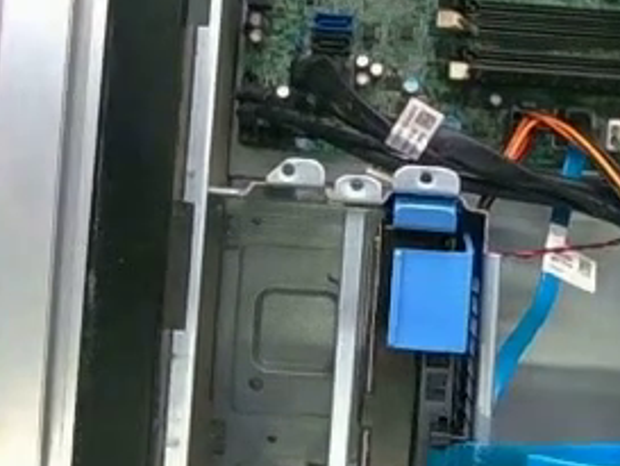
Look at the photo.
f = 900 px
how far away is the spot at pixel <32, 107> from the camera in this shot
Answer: Its depth is about 40.9 cm.
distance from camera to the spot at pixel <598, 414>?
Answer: Roughly 38.7 cm.
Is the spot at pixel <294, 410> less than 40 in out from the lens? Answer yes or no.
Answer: Yes
